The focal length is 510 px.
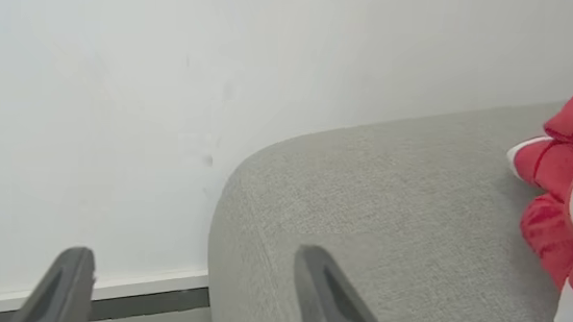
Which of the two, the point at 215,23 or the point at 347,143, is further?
the point at 215,23

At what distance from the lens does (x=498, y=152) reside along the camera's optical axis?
17.14 inches

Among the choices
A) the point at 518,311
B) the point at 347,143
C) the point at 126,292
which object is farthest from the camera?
the point at 126,292

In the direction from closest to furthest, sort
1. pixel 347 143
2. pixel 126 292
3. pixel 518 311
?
pixel 518 311
pixel 347 143
pixel 126 292

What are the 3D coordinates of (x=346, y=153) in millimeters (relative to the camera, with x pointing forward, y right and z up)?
(469, 52, 5)

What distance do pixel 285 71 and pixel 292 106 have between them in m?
0.046

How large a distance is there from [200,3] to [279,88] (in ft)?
0.456

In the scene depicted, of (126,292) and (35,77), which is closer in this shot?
(35,77)

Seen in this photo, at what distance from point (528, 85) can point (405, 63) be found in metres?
0.176

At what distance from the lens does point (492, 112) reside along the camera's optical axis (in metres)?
0.528

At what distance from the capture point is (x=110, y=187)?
666 millimetres

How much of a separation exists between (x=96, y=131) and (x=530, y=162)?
0.492 metres

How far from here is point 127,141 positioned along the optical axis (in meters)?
0.649

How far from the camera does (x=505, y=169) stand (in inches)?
16.06

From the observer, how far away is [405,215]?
1.206 ft

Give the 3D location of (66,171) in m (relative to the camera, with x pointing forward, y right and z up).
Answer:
(0.646, -0.292, -0.011)

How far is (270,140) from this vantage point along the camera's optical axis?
68.9 centimetres

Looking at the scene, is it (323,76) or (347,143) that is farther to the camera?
(323,76)

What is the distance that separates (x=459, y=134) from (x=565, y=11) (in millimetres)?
331

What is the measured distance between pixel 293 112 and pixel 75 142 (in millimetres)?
285

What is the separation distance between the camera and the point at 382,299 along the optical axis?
11.71 inches

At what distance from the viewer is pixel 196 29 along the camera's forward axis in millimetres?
618

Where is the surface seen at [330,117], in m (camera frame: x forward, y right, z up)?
(0.693, 0.056, 0.055)
